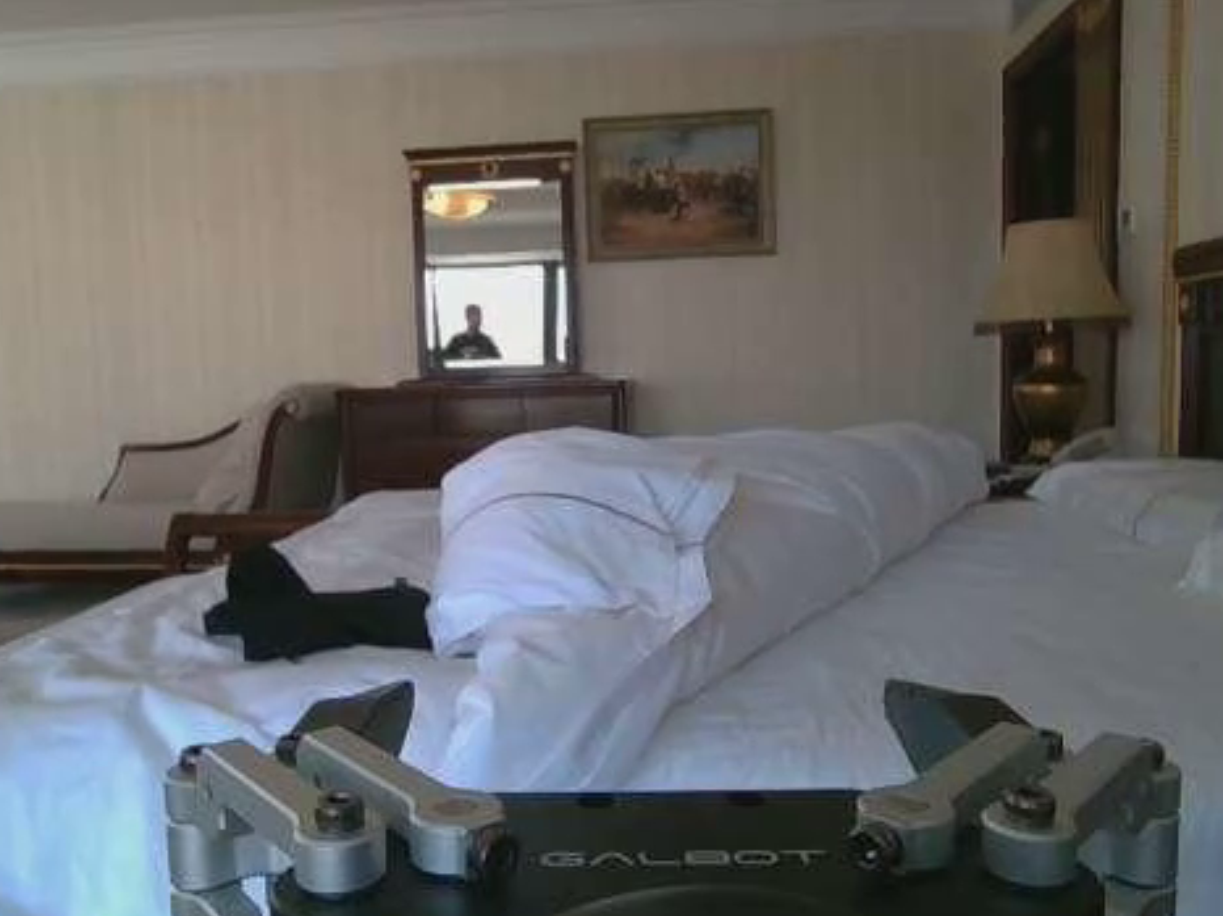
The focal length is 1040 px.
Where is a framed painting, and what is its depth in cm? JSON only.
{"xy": [675, 182], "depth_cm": 441.2}
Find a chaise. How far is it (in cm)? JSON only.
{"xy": [271, 458], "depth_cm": 395.5}
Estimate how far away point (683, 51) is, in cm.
436.2
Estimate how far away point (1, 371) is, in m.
4.764
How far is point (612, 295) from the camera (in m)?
4.491
